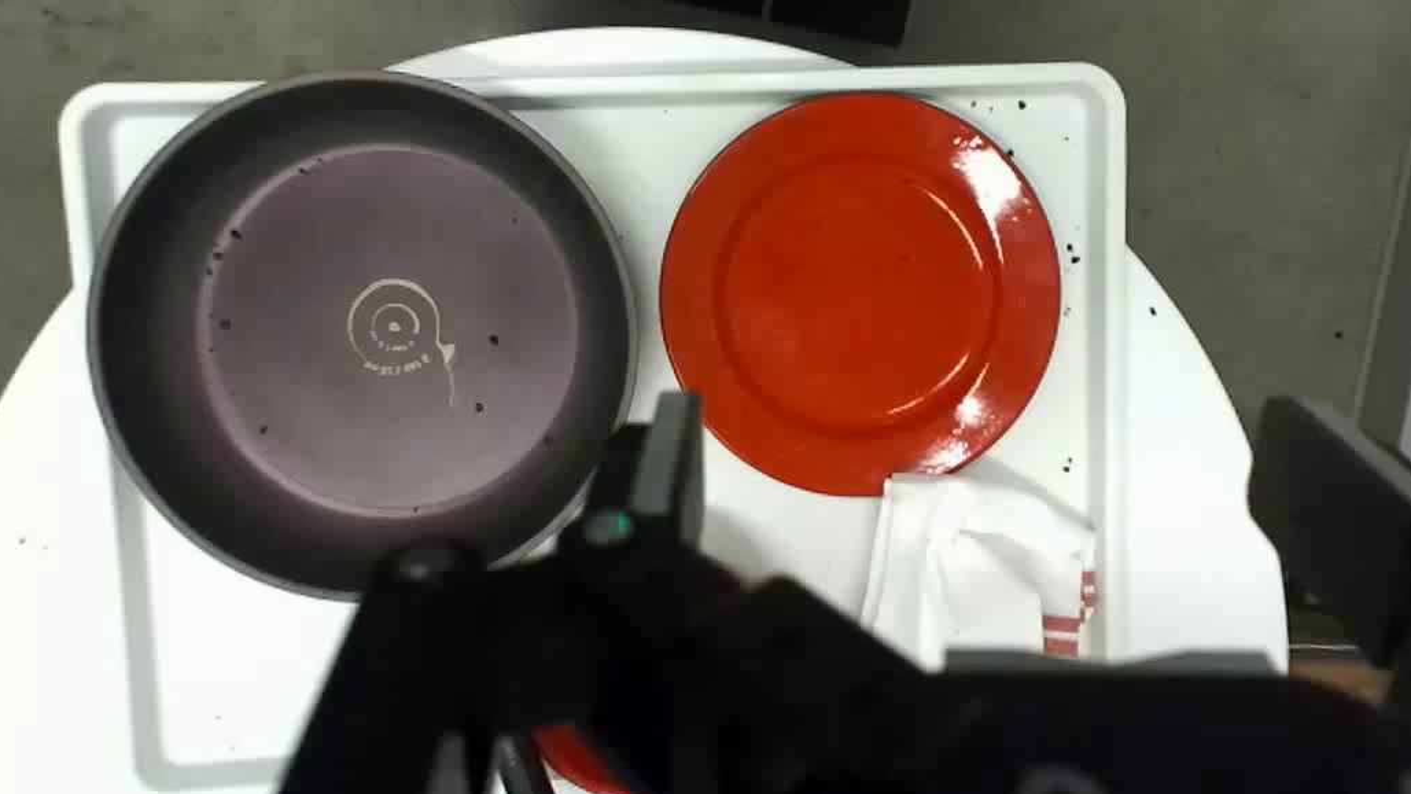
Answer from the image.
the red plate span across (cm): 25
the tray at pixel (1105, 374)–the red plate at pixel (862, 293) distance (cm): 17
